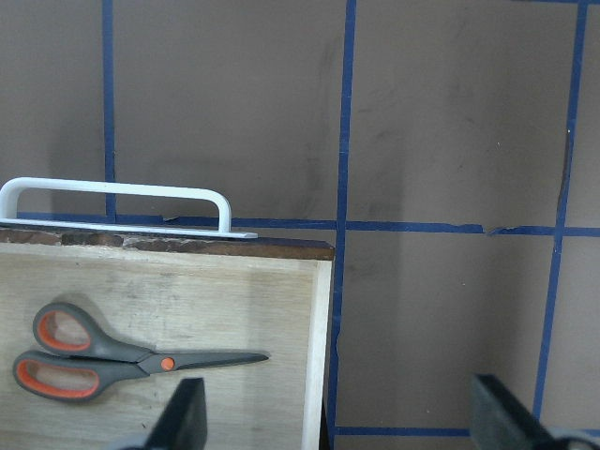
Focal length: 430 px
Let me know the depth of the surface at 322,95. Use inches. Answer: ~18 inches.
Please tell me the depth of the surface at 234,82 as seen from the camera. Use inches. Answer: ~17 inches.
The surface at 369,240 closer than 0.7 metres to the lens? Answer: Yes.
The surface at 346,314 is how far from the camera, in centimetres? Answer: ~48 centimetres.
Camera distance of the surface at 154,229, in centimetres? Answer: ~32 centimetres.
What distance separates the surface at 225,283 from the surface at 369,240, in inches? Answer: ~7 inches.
